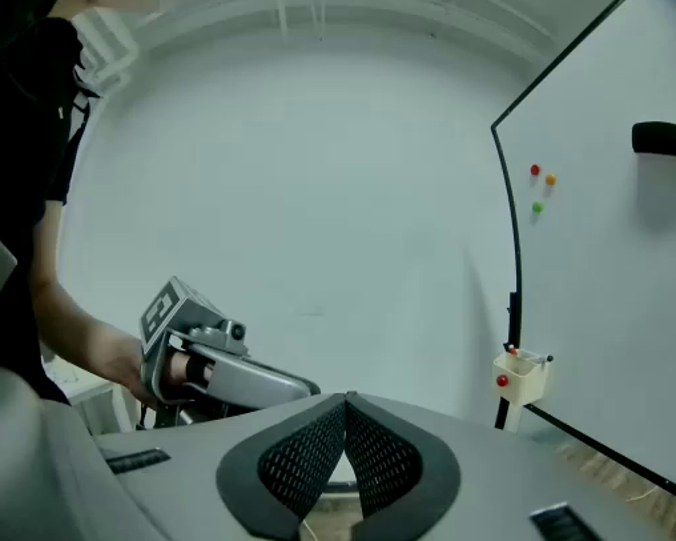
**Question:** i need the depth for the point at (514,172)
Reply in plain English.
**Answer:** The camera sees the point at (514,172) at a depth of 45.1 cm.

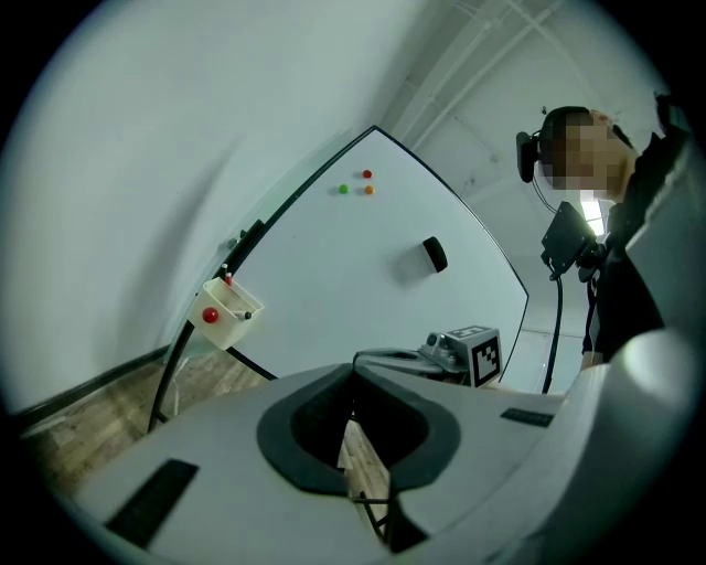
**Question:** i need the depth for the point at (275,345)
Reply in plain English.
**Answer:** The camera sees the point at (275,345) at a depth of 38.4 cm.

